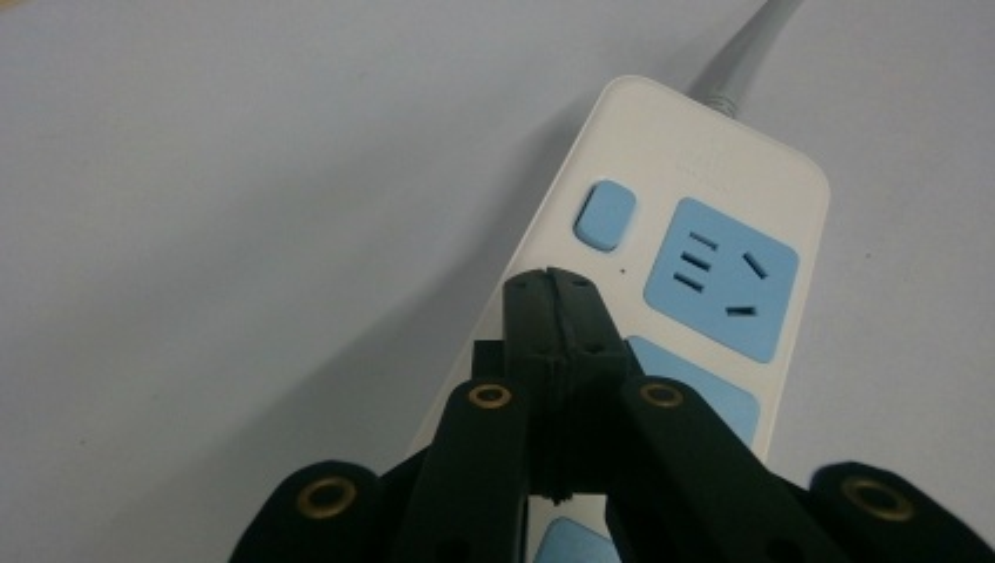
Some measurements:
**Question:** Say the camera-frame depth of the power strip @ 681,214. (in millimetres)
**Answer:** 130 millimetres

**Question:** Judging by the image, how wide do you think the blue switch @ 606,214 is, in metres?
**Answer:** 0.011 metres

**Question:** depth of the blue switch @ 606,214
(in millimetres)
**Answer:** 125 millimetres

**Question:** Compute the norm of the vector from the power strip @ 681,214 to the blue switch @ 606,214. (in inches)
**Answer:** 0.8 inches

